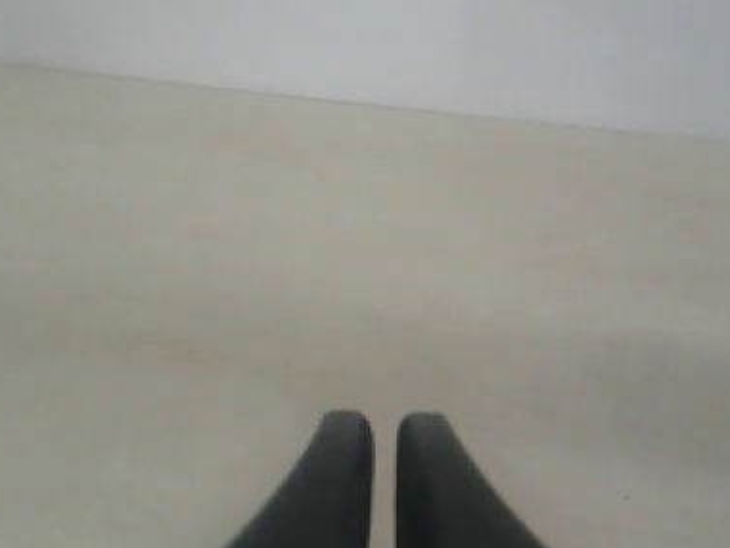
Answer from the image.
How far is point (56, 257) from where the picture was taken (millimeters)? Maybe 502 mm.
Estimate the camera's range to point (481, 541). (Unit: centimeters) Maybe 8.4 cm.
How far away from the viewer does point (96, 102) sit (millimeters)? About 675 mm.
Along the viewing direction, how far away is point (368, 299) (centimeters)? Maybe 49.0 cm.
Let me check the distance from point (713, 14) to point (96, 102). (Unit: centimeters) That's roughly 43.7 cm.
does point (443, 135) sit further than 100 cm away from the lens no
